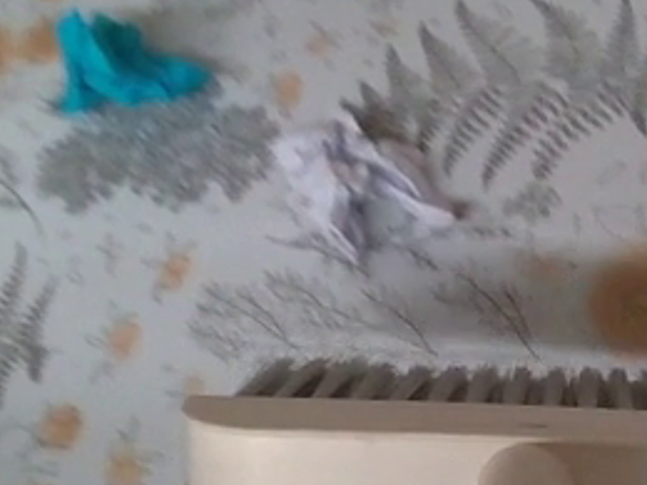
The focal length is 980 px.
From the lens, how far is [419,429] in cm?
19.8

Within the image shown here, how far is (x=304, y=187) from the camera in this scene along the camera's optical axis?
38.2cm

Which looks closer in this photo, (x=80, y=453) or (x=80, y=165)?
(x=80, y=453)

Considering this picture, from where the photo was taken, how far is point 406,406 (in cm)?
20.7

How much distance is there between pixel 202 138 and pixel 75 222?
6.8cm

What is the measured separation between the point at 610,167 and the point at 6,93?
304 millimetres

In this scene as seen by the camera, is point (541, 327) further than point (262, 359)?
No

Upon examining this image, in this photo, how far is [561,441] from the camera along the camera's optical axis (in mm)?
189

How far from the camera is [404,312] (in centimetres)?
37.8

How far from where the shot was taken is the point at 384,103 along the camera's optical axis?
432 mm

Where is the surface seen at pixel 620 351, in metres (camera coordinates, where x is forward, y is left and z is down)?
(0.339, -0.107, 0.039)

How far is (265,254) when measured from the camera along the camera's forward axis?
415mm

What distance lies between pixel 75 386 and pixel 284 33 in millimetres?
186

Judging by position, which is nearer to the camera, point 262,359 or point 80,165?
point 262,359

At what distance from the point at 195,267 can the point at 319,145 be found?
0.264ft

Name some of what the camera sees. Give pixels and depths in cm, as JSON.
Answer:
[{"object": "cream brush", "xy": [528, 466], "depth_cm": 17.9}]

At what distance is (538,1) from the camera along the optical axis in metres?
0.430

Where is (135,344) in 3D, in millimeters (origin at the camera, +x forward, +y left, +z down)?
(416, 76, 43)
